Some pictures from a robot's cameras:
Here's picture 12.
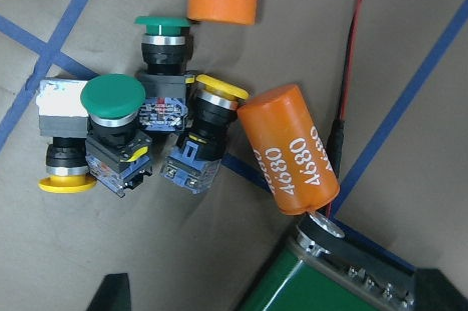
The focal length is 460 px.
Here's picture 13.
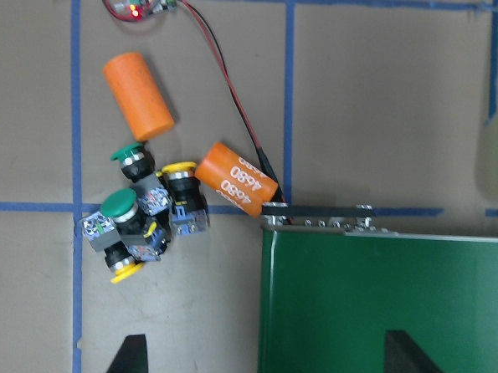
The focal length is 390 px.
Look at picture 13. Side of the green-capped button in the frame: left.
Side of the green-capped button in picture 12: left.
